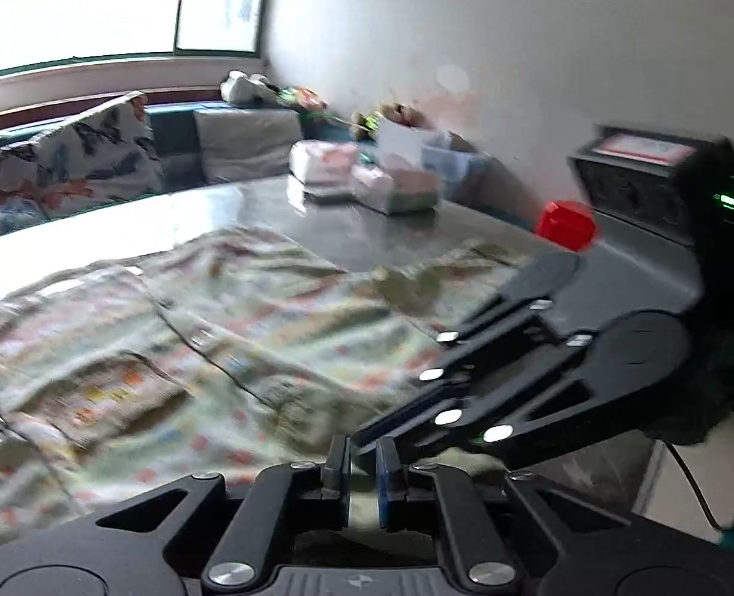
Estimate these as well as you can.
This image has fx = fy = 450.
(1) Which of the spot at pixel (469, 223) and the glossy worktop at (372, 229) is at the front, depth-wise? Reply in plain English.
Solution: The glossy worktop at (372, 229), I think.
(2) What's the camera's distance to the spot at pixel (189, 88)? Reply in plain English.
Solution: Roughly 183.4 cm from the viewpoint.
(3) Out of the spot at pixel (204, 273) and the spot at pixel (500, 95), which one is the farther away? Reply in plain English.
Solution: The spot at pixel (500, 95).
